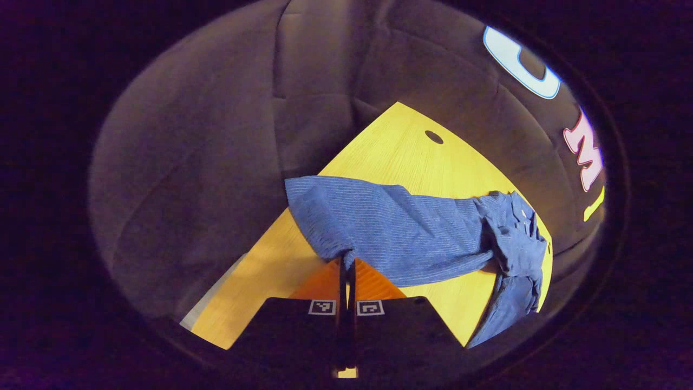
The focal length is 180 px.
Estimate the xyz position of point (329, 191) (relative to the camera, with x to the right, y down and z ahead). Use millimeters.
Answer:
(-18, -11, 191)

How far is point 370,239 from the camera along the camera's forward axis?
172 mm

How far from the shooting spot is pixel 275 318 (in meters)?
0.057

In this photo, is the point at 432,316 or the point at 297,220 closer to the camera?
the point at 432,316

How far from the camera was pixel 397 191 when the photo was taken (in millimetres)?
212

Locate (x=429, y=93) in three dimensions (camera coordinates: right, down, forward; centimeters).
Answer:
(21.0, -30.8, 32.3)

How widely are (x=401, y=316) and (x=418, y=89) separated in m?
0.489

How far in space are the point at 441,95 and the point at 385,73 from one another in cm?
15.4

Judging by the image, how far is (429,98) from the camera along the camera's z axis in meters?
0.335

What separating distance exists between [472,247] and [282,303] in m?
0.243

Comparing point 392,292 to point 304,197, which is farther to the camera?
point 304,197

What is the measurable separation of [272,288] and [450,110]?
0.541 metres

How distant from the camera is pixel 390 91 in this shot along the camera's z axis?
36.4 centimetres

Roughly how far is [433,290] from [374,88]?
508 millimetres

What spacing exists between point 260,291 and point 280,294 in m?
0.019

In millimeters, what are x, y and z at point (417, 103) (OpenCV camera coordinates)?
(191, -293, 367)

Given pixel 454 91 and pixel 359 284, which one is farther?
pixel 454 91

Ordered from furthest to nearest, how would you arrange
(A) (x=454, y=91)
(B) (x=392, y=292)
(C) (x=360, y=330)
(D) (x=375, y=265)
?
(A) (x=454, y=91)
(D) (x=375, y=265)
(B) (x=392, y=292)
(C) (x=360, y=330)

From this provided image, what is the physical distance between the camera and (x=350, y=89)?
0.390 meters

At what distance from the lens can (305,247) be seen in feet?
0.521

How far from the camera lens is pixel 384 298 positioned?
0.081 meters

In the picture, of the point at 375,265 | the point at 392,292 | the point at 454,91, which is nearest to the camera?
the point at 392,292

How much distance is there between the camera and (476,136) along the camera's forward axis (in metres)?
0.360
